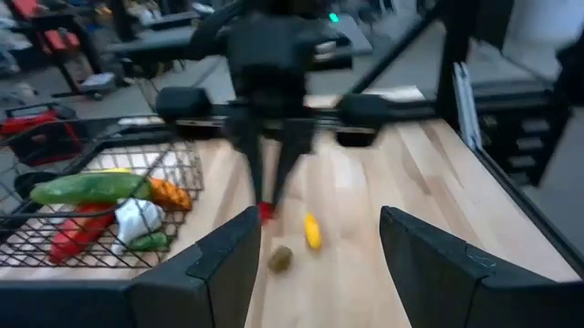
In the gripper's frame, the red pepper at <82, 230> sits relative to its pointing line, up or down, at 16 centimetres down.
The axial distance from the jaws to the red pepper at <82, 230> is 24 centimetres.
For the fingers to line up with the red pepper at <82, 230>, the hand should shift 30 centimetres left.
